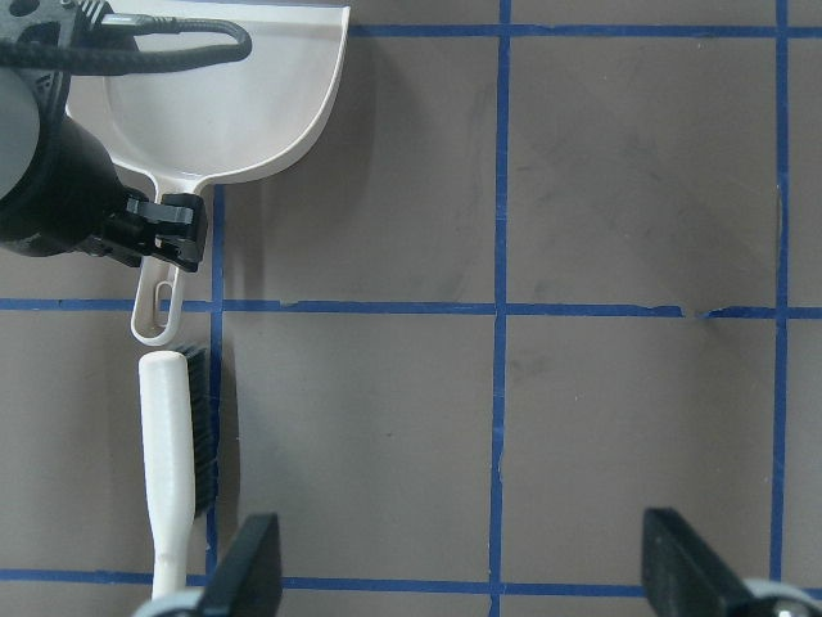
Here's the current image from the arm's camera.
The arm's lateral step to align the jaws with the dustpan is 16.4 cm left.
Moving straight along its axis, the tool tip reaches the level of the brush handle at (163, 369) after 29.7 cm.
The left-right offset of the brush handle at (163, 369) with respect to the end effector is 20.5 cm left.
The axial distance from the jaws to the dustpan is 37.0 cm.
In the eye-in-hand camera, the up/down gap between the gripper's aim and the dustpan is 18.6 cm up.
